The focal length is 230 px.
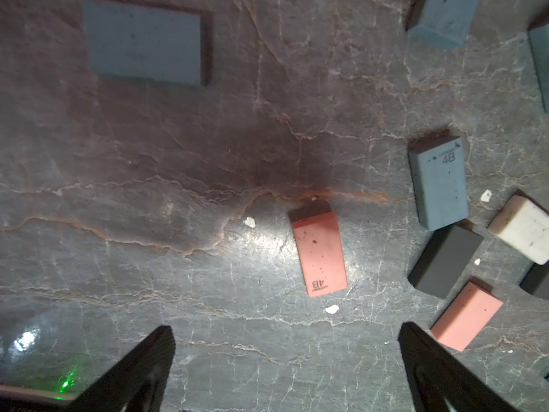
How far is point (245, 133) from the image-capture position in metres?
0.12

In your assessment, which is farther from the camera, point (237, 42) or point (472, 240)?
point (472, 240)

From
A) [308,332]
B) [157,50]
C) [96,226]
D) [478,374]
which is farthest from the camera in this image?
[478,374]

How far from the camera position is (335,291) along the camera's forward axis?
0.14 meters

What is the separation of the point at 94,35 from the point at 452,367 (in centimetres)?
16.8

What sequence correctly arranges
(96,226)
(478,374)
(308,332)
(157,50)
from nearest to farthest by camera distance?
(157,50) < (96,226) < (308,332) < (478,374)

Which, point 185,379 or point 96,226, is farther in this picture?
point 185,379

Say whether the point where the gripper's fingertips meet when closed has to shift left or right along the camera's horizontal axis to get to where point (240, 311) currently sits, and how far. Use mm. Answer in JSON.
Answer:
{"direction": "left", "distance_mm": 27}

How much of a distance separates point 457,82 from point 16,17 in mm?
201

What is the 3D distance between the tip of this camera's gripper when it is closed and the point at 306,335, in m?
0.07

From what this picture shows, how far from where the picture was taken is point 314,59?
10.8 cm

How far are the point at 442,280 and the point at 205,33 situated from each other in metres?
0.18

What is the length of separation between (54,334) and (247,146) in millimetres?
160

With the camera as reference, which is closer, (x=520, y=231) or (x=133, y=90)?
(x=133, y=90)

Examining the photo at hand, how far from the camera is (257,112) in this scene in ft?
0.38

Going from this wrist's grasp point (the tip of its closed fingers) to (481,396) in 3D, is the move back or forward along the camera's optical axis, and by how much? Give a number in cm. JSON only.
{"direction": "back", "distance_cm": 3.8}

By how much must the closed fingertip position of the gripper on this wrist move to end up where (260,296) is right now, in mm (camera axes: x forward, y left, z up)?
(52, 14, -4)

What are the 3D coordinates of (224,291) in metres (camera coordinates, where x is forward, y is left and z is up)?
(0.145, 0.030, -0.049)

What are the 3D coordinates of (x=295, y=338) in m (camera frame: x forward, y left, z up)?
(0.160, -0.015, -0.085)

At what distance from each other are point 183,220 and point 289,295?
0.08 metres

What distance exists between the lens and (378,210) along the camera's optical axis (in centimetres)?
13.4

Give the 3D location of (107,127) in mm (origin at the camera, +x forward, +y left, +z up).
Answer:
(114, 79, 35)

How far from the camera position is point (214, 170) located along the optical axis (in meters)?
0.12

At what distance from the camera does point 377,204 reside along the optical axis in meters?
0.13

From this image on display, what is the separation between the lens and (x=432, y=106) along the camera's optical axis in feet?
0.39

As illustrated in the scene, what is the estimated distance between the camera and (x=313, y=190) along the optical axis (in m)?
0.13
